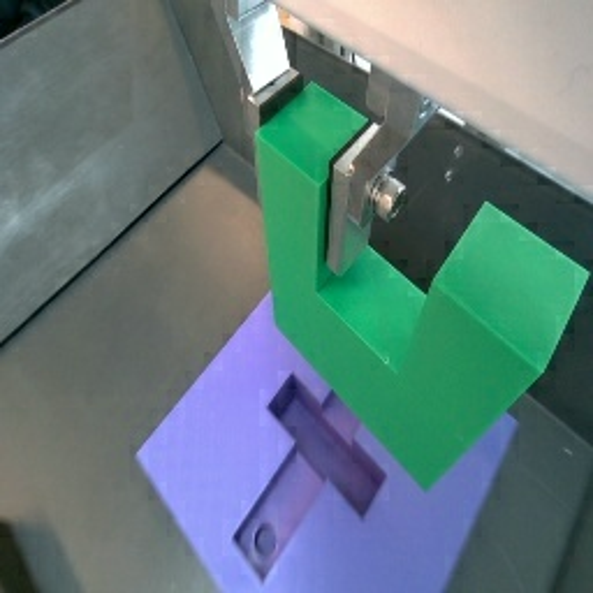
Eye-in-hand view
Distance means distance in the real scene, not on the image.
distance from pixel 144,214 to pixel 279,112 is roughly 419 millimetres
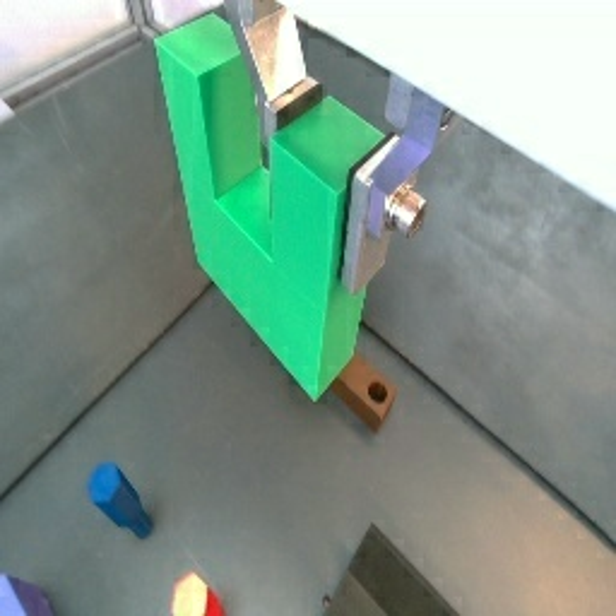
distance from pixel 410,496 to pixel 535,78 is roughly 350 millimetres
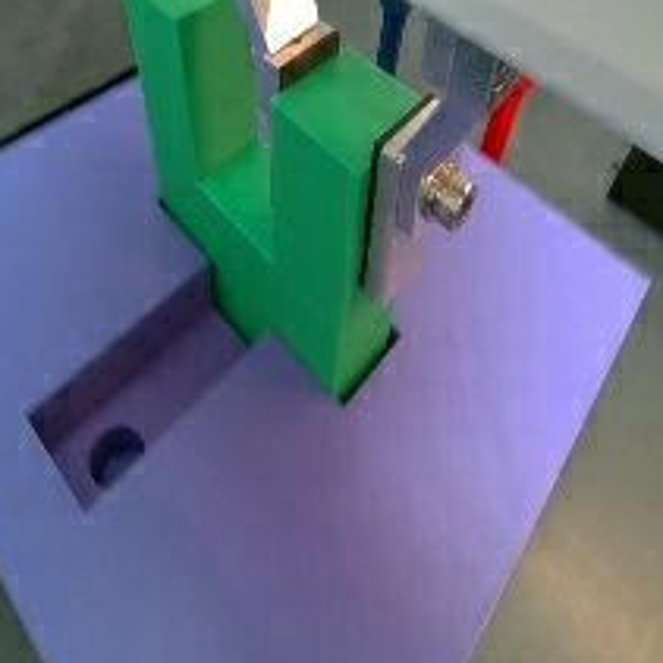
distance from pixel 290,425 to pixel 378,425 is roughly 29 millimetres
